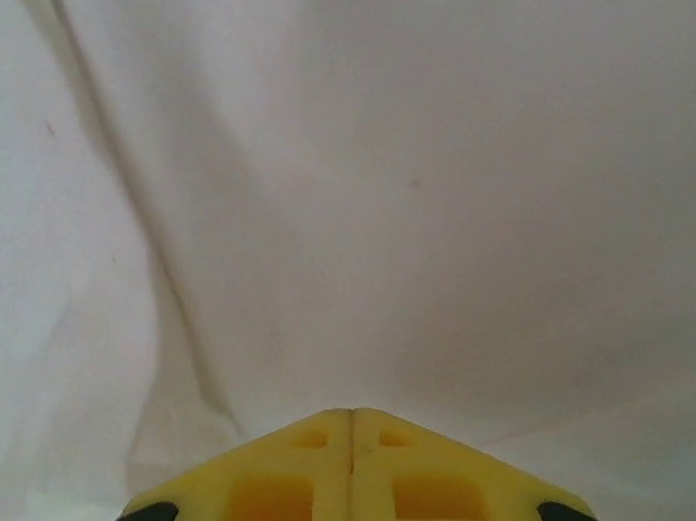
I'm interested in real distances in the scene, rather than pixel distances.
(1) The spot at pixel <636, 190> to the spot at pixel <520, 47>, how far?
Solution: 2.7 centimetres.
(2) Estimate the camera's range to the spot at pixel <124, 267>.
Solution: 13.1 centimetres.
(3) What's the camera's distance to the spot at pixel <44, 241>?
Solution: 13.9 centimetres.
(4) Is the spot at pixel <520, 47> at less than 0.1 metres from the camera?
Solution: Yes.
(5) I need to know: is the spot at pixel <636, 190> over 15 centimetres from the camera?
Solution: No.
